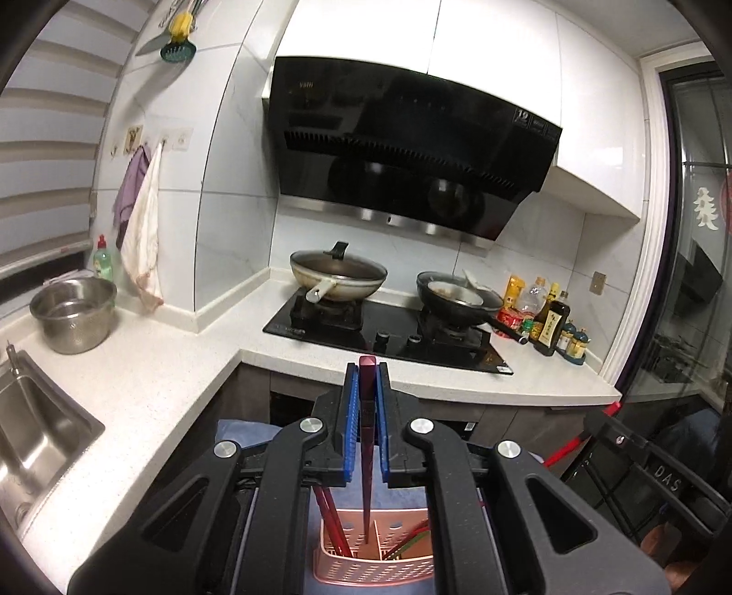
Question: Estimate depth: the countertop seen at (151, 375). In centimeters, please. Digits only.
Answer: 43.4

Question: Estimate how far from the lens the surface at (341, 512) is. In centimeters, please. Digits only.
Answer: 23.3

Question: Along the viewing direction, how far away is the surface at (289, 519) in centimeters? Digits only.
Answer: 4.3

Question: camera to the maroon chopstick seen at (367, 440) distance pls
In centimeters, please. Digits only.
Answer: 11.5

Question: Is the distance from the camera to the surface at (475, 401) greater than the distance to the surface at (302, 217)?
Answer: Nope

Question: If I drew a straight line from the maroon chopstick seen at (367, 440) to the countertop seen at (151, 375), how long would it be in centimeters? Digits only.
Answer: 55.2

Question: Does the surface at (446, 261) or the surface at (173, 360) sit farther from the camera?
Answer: surface at (446, 261)

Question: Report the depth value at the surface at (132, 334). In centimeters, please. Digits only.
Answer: 52.8

